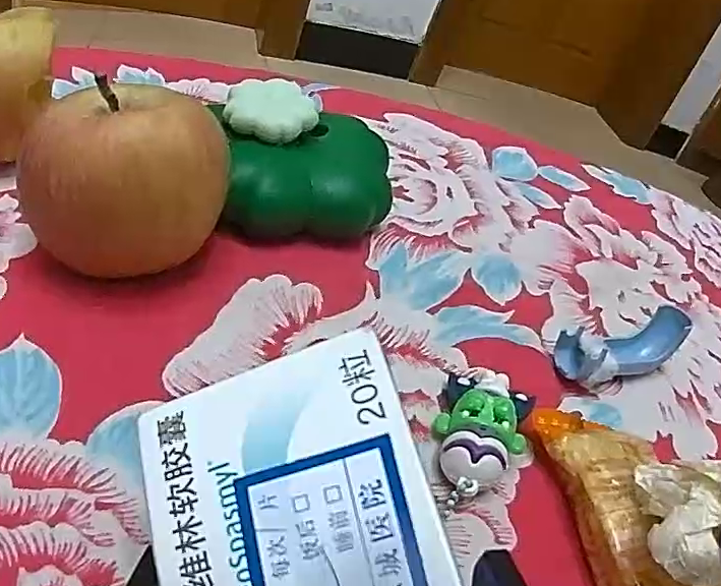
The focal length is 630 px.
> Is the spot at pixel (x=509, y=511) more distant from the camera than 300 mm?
No.
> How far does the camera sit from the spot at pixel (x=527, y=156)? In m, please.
0.379 m.
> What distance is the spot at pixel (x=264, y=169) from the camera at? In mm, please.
233 mm.
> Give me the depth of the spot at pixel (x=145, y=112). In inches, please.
7.0 in.
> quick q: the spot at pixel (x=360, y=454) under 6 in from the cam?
Yes.
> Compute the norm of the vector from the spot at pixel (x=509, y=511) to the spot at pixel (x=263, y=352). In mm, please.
94 mm.
